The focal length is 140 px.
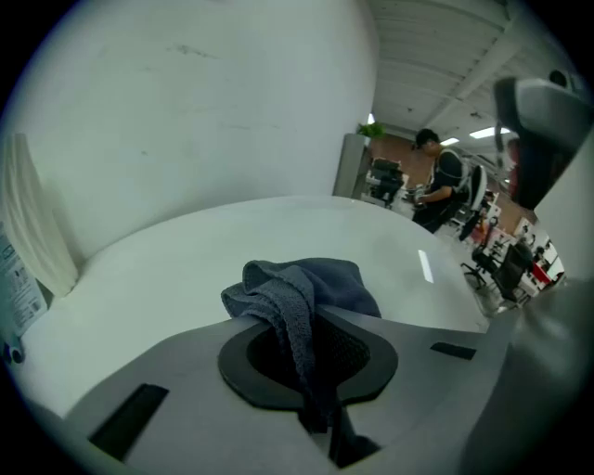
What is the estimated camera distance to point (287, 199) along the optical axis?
13.75 inches

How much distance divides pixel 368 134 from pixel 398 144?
4.147 m

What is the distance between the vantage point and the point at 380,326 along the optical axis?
0.063 m

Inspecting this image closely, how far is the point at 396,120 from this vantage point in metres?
2.764

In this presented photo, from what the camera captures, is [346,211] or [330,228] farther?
[346,211]

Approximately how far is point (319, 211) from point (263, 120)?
28.9cm

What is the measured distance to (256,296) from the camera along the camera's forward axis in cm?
9.8

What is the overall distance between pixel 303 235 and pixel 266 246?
66 millimetres

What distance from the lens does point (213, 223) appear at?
0.728ft

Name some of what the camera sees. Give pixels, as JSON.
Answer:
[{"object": "cloth", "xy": [320, 282]}]

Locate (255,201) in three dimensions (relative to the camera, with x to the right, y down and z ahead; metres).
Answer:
(-0.103, -0.083, 0.318)

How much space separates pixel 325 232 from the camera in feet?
0.804

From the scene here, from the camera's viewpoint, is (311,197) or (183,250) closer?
(183,250)

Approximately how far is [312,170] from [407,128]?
4.969 m

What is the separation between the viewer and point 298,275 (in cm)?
10.7

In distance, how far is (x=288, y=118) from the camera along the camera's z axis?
366mm

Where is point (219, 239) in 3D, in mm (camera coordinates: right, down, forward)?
(-117, 5, 190)

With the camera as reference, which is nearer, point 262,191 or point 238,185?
point 238,185
